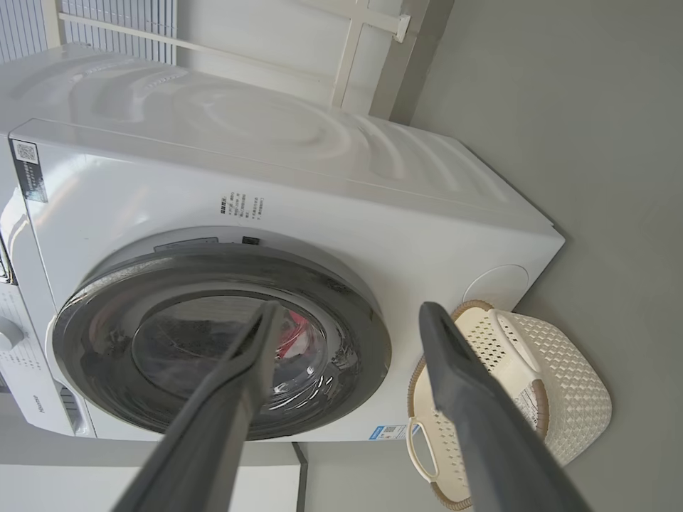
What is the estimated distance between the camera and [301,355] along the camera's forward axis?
67.3 centimetres

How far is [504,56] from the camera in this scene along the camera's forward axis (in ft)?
2.527

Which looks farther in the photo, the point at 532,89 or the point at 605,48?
the point at 532,89

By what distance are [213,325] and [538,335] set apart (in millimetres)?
500

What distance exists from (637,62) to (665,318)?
1.144 ft

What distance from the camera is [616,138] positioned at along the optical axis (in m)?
0.493

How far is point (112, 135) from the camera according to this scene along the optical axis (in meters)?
0.387

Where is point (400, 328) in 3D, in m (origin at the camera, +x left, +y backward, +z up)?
(-0.097, -0.575, -0.123)

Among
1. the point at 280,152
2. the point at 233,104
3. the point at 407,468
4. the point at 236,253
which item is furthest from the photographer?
the point at 407,468

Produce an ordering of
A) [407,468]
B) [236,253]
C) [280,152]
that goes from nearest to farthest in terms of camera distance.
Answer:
1. [236,253]
2. [280,152]
3. [407,468]

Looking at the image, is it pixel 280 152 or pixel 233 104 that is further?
pixel 233 104

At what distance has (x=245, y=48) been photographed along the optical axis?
1.224 meters

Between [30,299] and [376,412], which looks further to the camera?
[376,412]

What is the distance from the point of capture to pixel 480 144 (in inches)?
31.75

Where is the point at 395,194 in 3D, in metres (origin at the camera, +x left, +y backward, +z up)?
(-0.071, -0.470, 0.080)

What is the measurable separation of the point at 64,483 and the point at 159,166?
86.42 inches

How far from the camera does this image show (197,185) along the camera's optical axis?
38.7cm

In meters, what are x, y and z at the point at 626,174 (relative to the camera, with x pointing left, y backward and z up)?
(-0.383, -0.470, 0.110)

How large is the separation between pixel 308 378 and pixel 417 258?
0.323 m

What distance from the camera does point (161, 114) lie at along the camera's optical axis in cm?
47.3

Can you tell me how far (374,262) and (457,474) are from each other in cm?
38.6

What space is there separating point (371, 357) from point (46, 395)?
1.840 ft

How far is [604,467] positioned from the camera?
0.423 m
